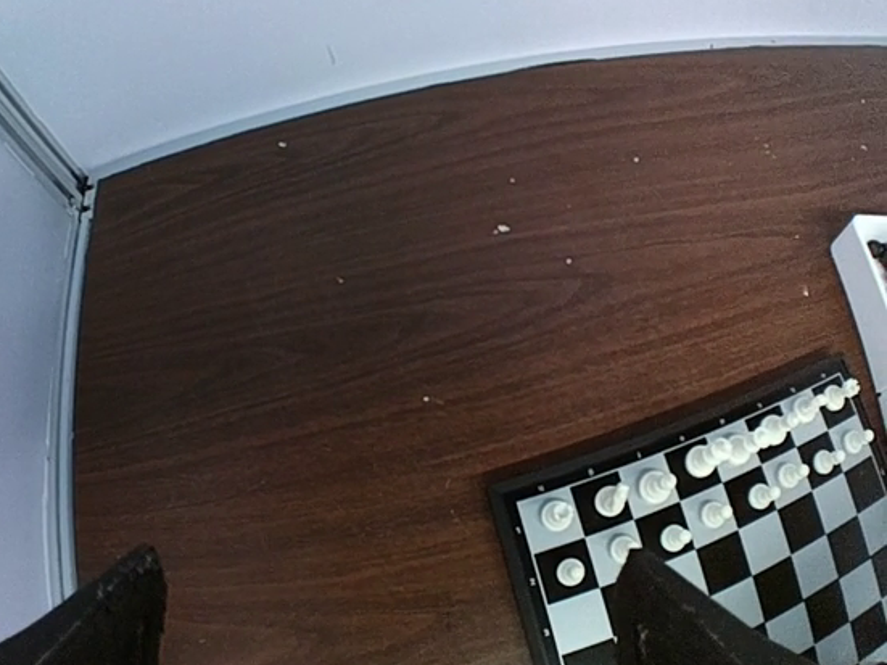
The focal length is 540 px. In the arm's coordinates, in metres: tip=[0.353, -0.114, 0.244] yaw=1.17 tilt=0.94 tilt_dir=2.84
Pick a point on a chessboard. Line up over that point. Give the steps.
Chessboard: pixel (755, 491)
Going straight down, the gripper lands at: (445, 582)
Gap right in the picture ≈ 0.196 m
Gap up in the picture ≈ 0.033 m
Picture right, in the arm's axes = (cos(yaw), sin(yaw)) = (cos(1.17), sin(1.17)) = (0.390, 0.921)
Picture up, in the arm's axes = (-sin(yaw), cos(yaw)) = (-0.921, 0.390)
Move = gap right * picture right + gap up * picture up = 0.196 * (0.390, 0.921) + 0.033 * (-0.921, 0.390) = (0.046, 0.193) m
Goal = tip + move = (0.353, -0.114) + (0.046, 0.193) = (0.399, 0.079) m
Distance to move = sqrt(0.046^2 + 0.193^2) = 0.198 m
Lined up before the move (within 0.02 m)? 0.198 >= 0.02, so no
